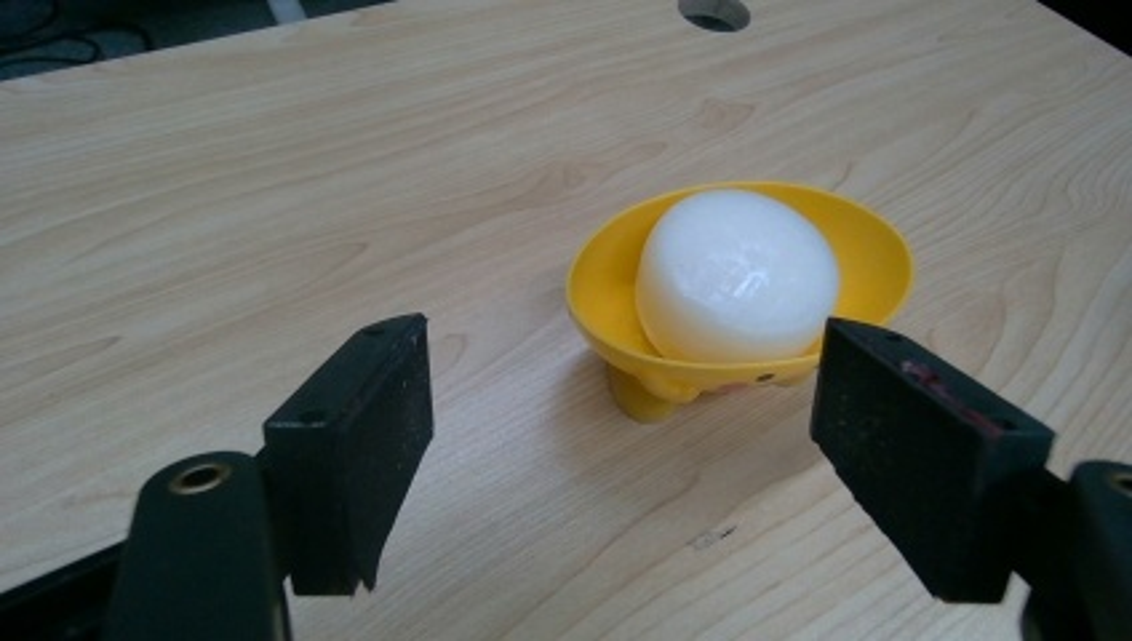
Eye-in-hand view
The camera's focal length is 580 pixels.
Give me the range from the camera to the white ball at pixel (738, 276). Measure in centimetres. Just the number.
18.2
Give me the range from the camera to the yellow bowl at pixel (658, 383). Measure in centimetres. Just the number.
18.5
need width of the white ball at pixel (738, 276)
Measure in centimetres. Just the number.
6.4
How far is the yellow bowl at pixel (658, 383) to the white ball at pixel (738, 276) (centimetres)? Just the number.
4.2
